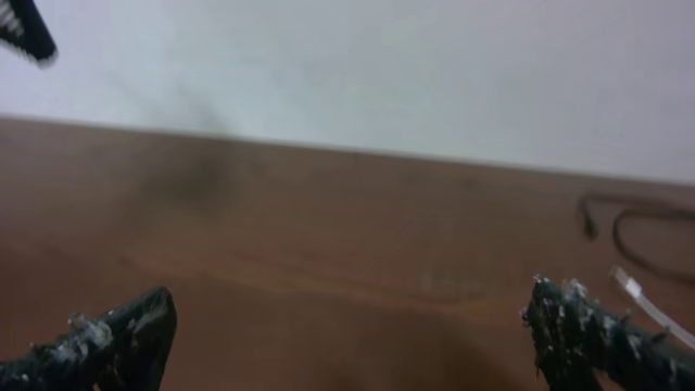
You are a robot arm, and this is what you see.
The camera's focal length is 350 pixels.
Measured from the camera, pixel (42, 105) is 698 millimeters away.
Judging by eye, pixel (235, 152) is 607 millimeters from the camera.
The depth gap between pixel (414, 360) and the farther pixel (287, 65) is 301 millimeters.
Between pixel (581, 227) and pixel (316, 20), the one more in the foreground is pixel (581, 227).
